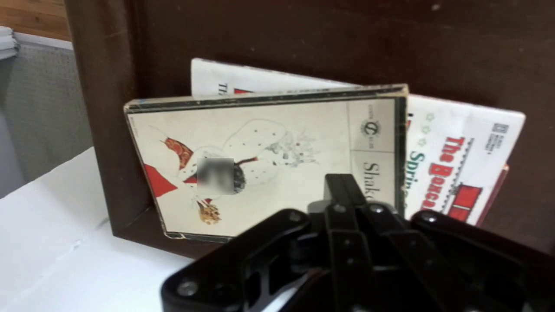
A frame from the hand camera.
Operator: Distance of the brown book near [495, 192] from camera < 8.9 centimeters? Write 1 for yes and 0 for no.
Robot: 0
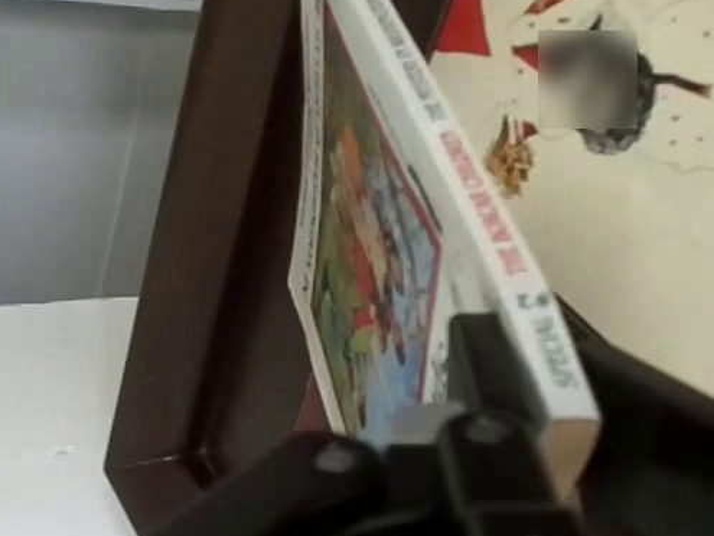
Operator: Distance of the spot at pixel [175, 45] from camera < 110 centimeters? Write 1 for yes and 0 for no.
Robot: 0
